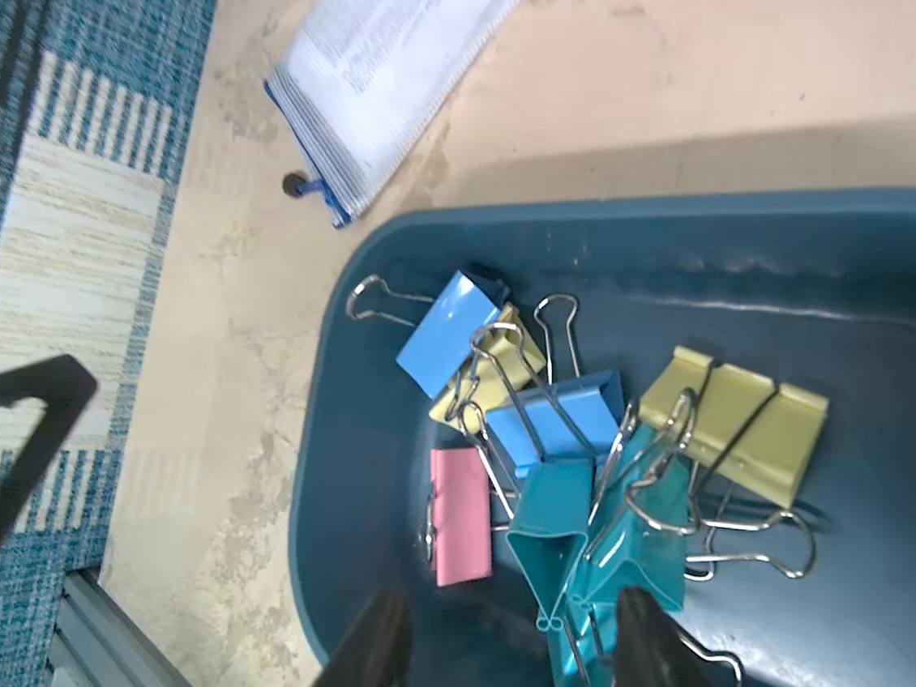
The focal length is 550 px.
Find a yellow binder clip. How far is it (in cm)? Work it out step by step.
Position in the image: (759, 420)
Edge pixels: (711, 466), (747, 371)
Span in pixels = √((747 - 711)² + (466 - 371)²) = 102 px
True span ≈ 3.3 cm
Depth = focal length × true span / span in pixels = 550 × 3.3 / 102 = 17.8 cm
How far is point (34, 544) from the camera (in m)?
0.495
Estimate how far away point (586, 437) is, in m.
0.206
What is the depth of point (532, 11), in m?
0.281
